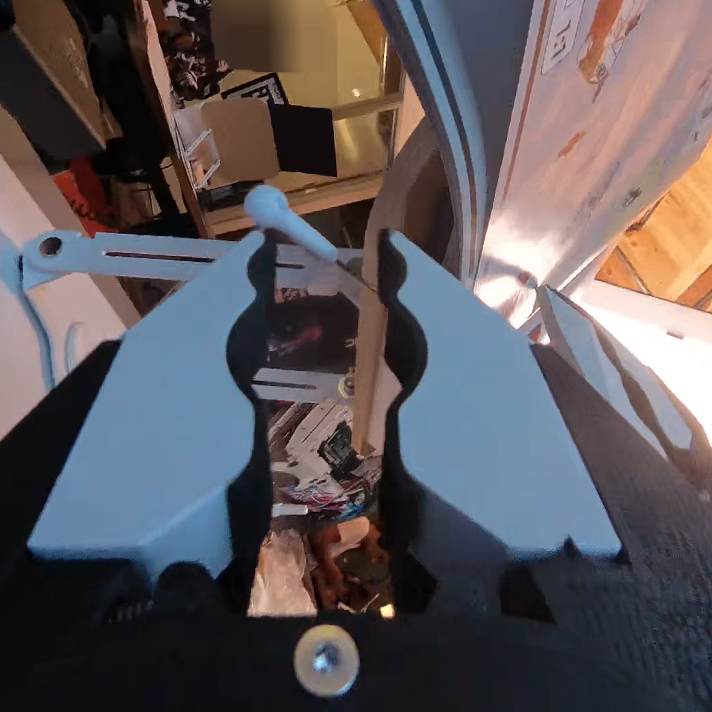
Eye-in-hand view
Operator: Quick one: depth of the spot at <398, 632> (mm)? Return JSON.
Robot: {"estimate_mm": 56}
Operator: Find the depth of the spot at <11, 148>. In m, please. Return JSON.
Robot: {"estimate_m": 0.26}
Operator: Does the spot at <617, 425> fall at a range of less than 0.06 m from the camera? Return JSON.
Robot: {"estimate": false}
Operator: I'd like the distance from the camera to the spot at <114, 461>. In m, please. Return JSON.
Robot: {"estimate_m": 0.07}
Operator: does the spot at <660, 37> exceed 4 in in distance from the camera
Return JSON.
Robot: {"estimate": true}
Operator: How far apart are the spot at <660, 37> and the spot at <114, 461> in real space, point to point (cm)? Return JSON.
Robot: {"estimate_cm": 19}
